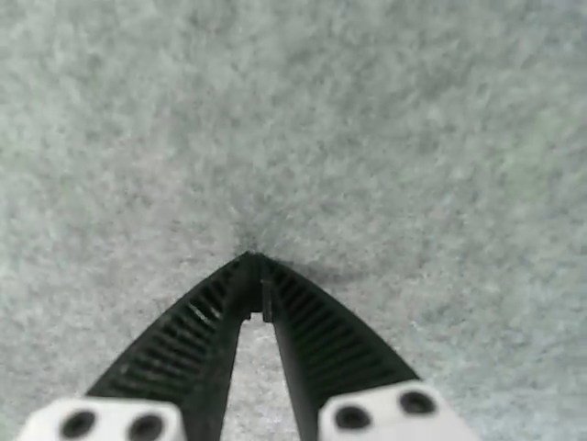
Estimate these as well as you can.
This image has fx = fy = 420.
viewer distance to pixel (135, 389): 0.08 metres
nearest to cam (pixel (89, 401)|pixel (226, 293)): pixel (89, 401)
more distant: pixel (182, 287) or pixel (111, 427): pixel (182, 287)
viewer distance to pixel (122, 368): 0.09 metres
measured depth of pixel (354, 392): 0.08 metres
